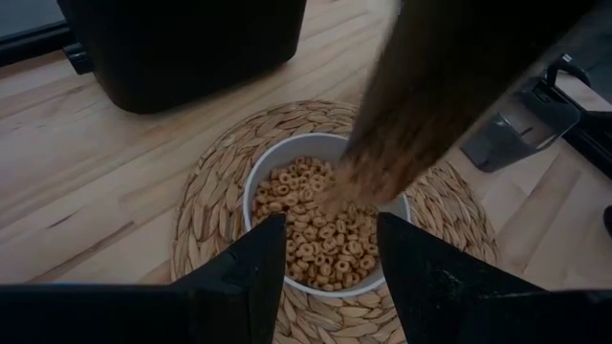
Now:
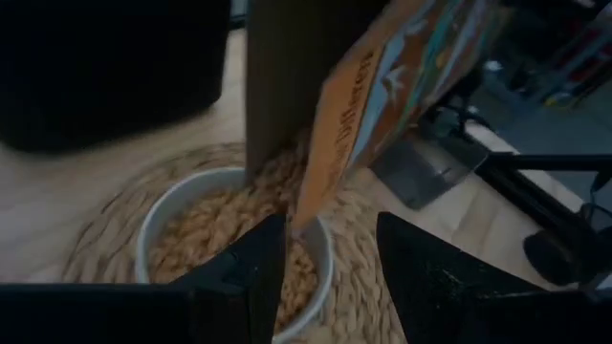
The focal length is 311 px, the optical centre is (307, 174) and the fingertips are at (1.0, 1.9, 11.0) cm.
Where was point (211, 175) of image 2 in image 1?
[294, 141]
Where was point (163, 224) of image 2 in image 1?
[257, 184]
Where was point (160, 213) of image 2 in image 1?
[255, 178]
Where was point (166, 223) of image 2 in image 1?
[260, 183]
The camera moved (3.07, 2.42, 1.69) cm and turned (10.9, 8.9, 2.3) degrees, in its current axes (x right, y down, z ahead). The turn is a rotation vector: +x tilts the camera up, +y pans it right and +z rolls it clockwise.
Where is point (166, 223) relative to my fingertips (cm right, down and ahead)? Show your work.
In image 1: (260, 183)
Lens distortion: small
With the camera's turn undone = (260, 183) rotated by (-10.9, -8.9, -2.3) degrees = (209, 248)
Disparity in x = 209 - 166 = 43 px
Pixels from centre = 209 - 307 = -98 px
Depth = (focal length * move right - pixels from centre * move ahead) / disparity = (311 * 3.07 - (-98) * 1.69) / 43 = (954.77 - (-165.62)) / 43 = 1120.39 / 43 = 26.1 cm
Right of the camera = (x - centre x) * depth / focal length = (166 - 307) * 26.1 / 311 = -11.8 cm
Down from the camera = (y - centre y) * depth / focal length = (223 - 174) * 26.1 / 311 = 4.1 cm
From the fingertips = (right, down, depth) - fingertips = (-11.8, 4.1, 26.1) - (1.0, 1.9, 11.0) = (-12.8, 2.2, 15.1) cm
Would the fingertips close on that exact spot? no
